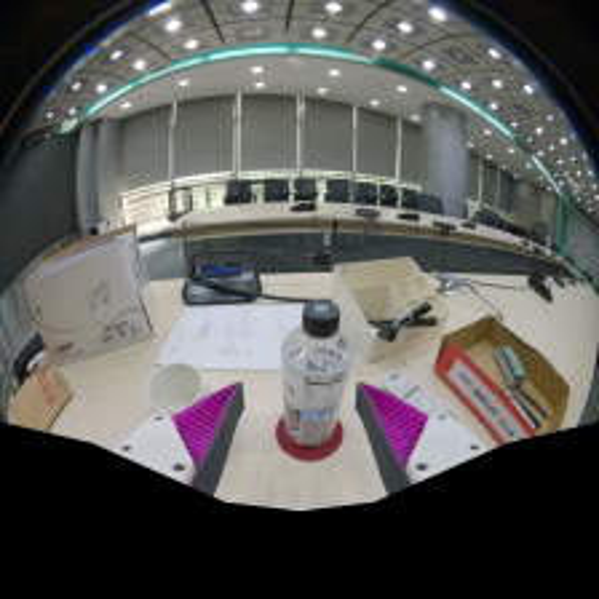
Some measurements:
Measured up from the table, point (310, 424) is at 2.8in.
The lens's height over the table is 11.6in.
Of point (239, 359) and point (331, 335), point (239, 359) is lower.
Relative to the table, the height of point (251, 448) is 0.0in.
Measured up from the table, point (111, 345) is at 0.7in.
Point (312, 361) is 6.3in above the table.
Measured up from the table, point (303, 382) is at 5.5in.
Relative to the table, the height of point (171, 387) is 2.2in.
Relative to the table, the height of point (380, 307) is 1.6in.
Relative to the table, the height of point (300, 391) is 5.0in.
